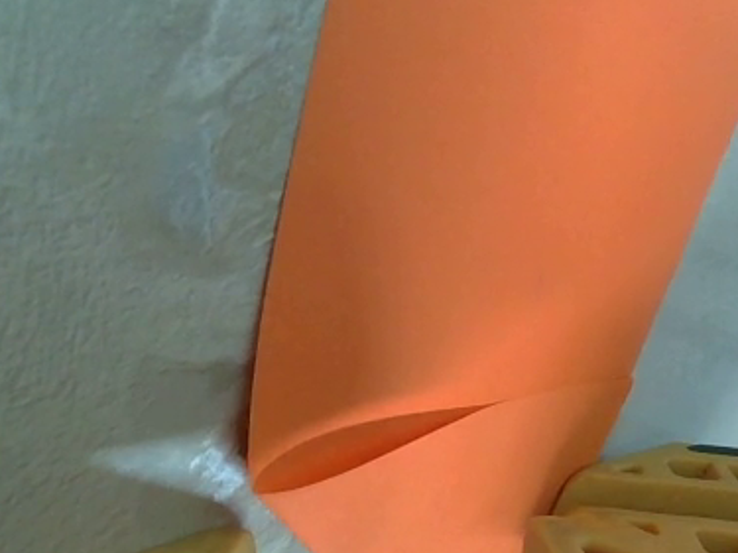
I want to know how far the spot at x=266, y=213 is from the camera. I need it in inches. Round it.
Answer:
approximately 3 inches
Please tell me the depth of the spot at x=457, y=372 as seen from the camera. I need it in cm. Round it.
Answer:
approximately 11 centimeters
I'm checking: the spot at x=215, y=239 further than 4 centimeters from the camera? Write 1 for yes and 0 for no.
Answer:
1
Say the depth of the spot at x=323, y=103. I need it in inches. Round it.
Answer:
approximately 3 inches
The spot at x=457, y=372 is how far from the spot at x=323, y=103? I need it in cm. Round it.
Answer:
approximately 5 centimeters
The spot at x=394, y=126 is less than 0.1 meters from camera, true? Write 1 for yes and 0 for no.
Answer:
1
